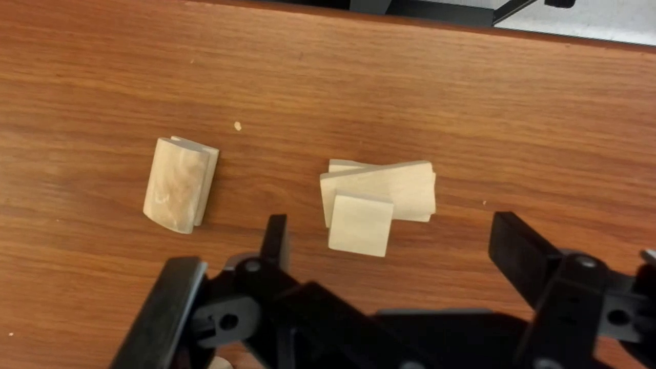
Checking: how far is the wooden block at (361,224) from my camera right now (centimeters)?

approximately 21.7 cm

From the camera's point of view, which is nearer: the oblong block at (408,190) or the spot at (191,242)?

the oblong block at (408,190)

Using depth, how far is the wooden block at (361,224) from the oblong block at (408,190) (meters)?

approximately 0.035 m

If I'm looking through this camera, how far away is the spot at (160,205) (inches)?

approximately 8.7 in

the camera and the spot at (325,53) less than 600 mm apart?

yep

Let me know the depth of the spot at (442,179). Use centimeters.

approximately 26.1 cm

